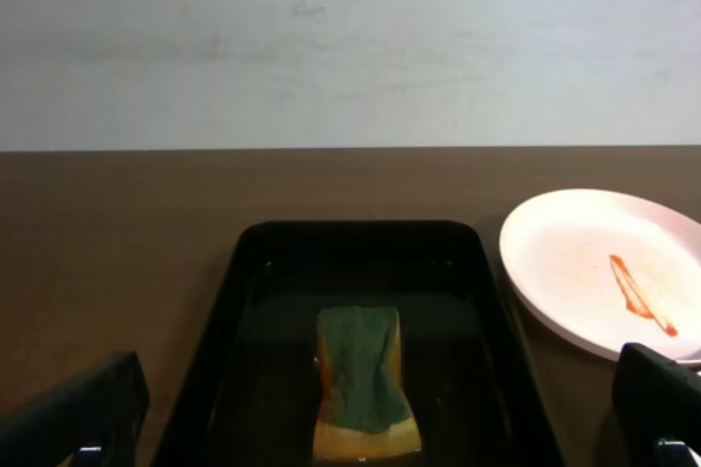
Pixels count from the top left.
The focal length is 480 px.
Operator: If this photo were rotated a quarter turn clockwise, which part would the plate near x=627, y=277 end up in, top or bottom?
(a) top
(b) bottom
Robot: (b)
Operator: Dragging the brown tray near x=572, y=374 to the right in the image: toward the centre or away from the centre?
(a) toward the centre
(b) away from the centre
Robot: (b)
